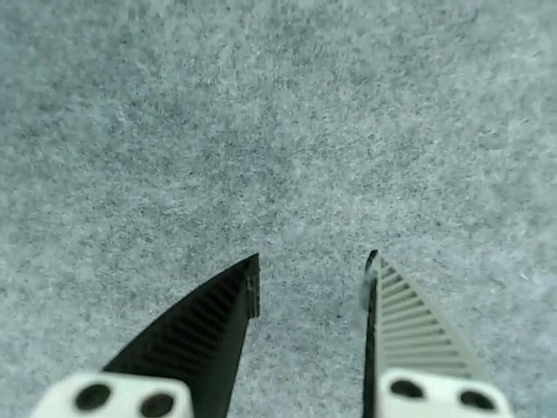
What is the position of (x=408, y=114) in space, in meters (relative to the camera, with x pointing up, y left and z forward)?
(0.034, -0.047, 0.141)

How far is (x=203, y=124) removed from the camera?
0.15 m

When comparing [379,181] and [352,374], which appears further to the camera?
[352,374]

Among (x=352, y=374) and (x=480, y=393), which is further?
(x=352, y=374)

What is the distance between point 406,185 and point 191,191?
8.4 cm

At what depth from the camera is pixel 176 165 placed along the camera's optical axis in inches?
6.02

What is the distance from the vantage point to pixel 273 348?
186 millimetres

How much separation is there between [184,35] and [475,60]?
0.10m

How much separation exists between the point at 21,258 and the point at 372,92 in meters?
0.16

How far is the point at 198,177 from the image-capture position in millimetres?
154

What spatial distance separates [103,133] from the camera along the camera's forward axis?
150mm

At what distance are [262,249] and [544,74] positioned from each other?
0.12 meters

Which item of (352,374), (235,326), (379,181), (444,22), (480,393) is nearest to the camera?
(480,393)

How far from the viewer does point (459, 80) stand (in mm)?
136

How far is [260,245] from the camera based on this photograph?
0.541 feet

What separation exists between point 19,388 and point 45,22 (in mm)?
182

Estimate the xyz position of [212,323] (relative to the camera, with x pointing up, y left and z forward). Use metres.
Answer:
(-0.029, 0.017, 0.100)

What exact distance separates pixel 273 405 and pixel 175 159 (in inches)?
5.27

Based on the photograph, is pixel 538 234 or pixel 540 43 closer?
pixel 540 43

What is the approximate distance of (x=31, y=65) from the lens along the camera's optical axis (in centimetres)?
14.1

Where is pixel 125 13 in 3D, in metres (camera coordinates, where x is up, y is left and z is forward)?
(0.066, 0.051, 0.133)

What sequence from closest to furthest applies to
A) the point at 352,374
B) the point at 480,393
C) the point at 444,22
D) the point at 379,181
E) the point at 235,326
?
the point at 480,393
the point at 235,326
the point at 444,22
the point at 379,181
the point at 352,374

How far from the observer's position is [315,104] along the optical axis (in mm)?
141
